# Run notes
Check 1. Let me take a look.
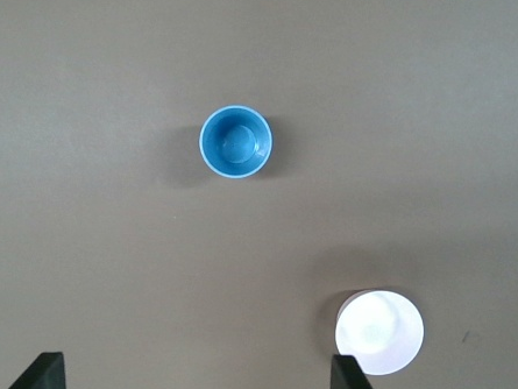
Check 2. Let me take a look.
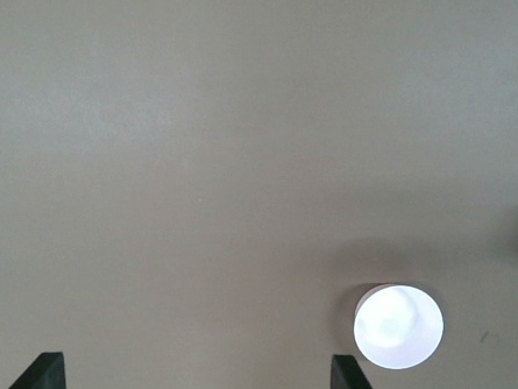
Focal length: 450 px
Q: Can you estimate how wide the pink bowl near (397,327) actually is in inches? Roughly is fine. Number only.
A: 5
